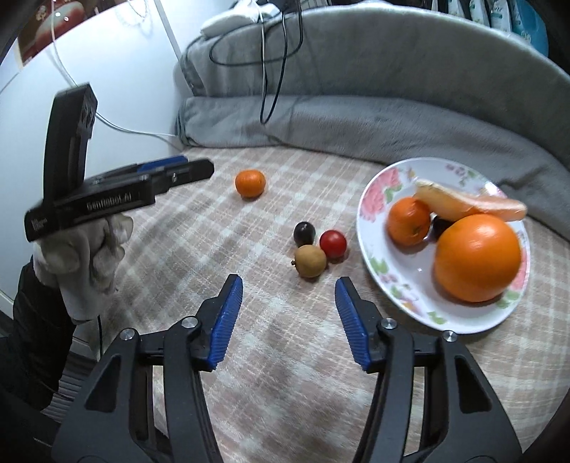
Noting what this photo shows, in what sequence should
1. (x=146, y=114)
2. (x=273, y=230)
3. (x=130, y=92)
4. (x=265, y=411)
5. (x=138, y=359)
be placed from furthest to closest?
(x=146, y=114) > (x=130, y=92) > (x=273, y=230) > (x=265, y=411) > (x=138, y=359)

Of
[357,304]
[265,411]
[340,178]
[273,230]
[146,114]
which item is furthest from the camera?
[146,114]

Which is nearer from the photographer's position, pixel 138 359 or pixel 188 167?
pixel 138 359

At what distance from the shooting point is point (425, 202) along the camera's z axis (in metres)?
0.14

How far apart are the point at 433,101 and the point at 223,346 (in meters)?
0.31

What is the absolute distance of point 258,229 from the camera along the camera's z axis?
0.23m

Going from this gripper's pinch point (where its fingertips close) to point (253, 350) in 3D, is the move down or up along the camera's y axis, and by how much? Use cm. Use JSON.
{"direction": "down", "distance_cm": 6.3}

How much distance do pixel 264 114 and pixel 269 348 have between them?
1.006 ft

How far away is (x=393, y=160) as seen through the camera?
23.3 cm

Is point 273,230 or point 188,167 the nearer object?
point 188,167

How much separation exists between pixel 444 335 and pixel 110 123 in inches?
19.61

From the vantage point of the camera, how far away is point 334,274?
18.2 centimetres

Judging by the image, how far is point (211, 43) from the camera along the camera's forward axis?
0.901 ft

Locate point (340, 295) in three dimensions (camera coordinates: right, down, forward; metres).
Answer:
(0.028, 0.036, 0.107)

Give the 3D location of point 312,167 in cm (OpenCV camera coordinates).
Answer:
(3.4, -7.4, 27.6)

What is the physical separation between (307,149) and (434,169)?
17.7cm

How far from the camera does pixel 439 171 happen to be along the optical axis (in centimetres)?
18.7

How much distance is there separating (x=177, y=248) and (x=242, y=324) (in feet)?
0.42

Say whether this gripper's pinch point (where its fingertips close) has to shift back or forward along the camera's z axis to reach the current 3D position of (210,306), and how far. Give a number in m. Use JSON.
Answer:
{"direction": "back", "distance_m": 0.043}

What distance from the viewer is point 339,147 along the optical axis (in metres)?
0.27

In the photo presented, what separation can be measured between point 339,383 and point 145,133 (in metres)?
0.49

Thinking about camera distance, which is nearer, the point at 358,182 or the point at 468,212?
the point at 468,212

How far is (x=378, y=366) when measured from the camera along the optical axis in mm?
60

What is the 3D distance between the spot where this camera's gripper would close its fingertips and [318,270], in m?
0.05

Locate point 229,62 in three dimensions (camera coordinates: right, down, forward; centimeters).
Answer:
(-9.7, -28.0, 29.3)

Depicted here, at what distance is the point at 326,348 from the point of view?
143 mm

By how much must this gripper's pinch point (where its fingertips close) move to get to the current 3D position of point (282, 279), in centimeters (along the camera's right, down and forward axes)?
(-0.5, 1.2, 6.1)
